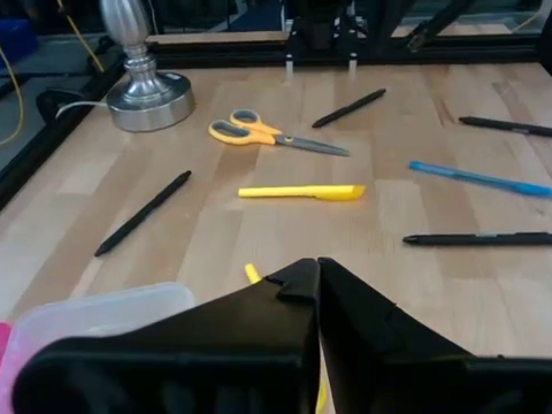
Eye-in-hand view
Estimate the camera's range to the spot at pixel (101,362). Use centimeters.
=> 3 centimeters
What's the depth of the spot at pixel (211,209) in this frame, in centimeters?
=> 41 centimeters
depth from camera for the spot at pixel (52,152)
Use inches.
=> 20 inches
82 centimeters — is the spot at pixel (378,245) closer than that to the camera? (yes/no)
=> yes
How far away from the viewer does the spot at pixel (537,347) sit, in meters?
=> 0.28 meters
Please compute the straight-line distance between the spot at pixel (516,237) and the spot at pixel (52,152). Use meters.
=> 0.57 meters
